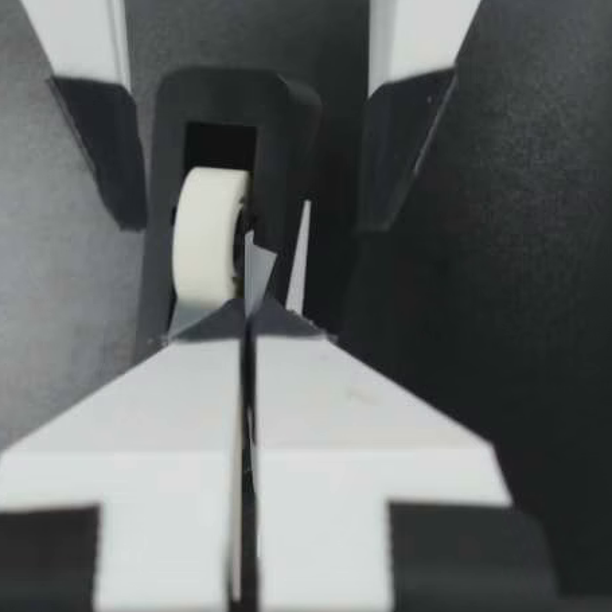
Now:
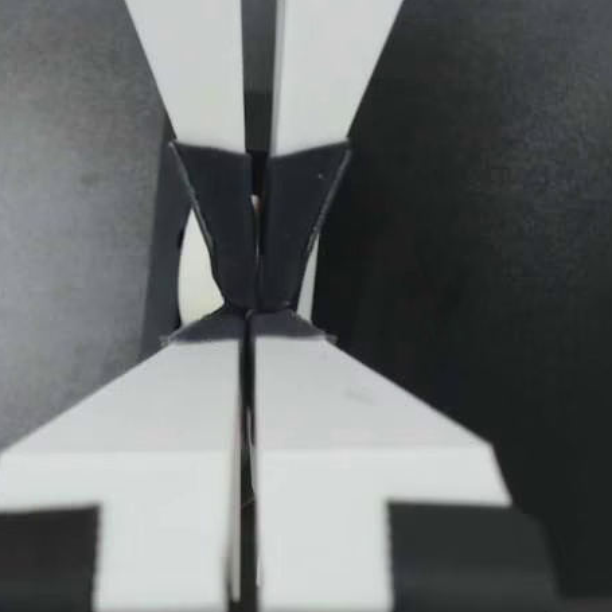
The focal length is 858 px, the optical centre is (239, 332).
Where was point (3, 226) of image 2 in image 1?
[0, 214]
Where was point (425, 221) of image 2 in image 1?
[413, 195]
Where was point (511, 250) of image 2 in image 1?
[498, 221]
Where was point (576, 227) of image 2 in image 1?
[561, 197]
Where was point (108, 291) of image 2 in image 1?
[104, 273]
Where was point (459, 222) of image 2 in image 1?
[446, 195]
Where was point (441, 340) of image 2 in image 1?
[432, 311]
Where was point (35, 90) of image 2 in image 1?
[29, 82]
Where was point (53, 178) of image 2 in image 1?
[48, 166]
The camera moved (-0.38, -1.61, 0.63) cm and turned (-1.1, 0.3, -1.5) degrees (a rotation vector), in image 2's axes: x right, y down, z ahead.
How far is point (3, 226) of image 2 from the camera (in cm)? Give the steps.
Same point in image 1: (0, 214)
Lens distortion: small
With the camera's turn undone = (0, 214) rotated by (1.1, -0.3, 1.5) degrees = (-2, 191)
Disparity in y = 191 − 226 = -35 px
Pixels from centre = 191 − 332 = -141 px
Depth = (focal length × move down − pixels from centre × move ahead) / disparity = (858 × (-1.61) − (-141) × 0.63) / (-35) = (-1381.38 − (-88.83)) / (-35) = -1292.55 / (-35) = 36.9 cm
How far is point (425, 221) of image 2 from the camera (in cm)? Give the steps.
Same point in image 1: (413, 195)
Lens distortion: small
With the camera's turn undone = (413, 195) rotated by (1.1, -0.3, 1.5) degrees = (413, 183)
Disparity in y = 183 − 221 = -38 px
Pixels from centre = 183 − 332 = -149 px
Depth = (focal length × move down − pixels from centre × move ahead) / disparity = (858 × (-1.61) − (-149) × 0.63) / (-38) = (-1381.38 − (-93.87)) / (-38) = -1287.51 / (-38) = 33.9 cm
